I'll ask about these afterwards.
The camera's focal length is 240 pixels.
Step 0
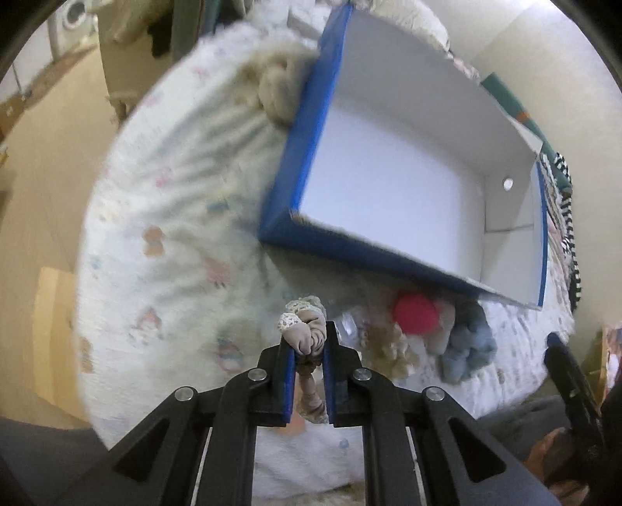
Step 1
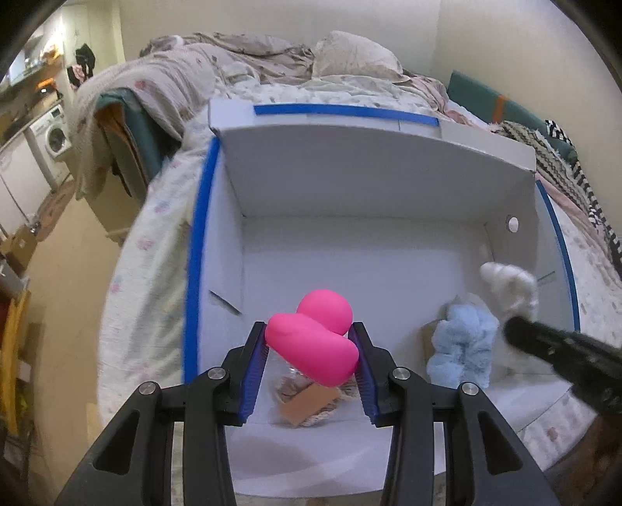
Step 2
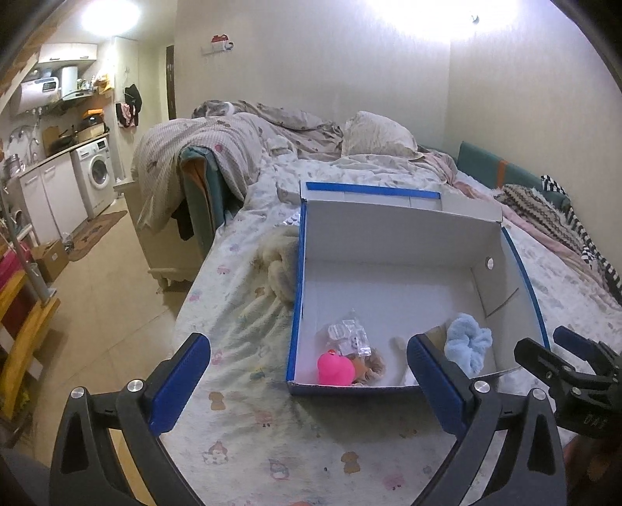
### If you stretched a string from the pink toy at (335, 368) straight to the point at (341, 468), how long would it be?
12.3cm.

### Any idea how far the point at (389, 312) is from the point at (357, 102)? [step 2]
165.0cm.

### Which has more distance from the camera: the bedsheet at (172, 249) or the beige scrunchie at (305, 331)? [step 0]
The bedsheet.

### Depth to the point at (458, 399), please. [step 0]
24.5cm.

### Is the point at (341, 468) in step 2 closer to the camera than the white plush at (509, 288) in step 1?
No.

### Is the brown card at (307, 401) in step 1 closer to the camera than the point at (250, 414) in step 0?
No.

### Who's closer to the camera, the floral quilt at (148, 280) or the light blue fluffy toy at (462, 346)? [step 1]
The light blue fluffy toy.

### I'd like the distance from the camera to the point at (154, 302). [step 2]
99.4cm.

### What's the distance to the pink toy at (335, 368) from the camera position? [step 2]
25.2cm.

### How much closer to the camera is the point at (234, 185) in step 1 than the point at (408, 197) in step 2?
32.6cm.

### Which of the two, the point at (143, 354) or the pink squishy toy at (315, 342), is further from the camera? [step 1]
The point at (143, 354).

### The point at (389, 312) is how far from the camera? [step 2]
34.4cm.

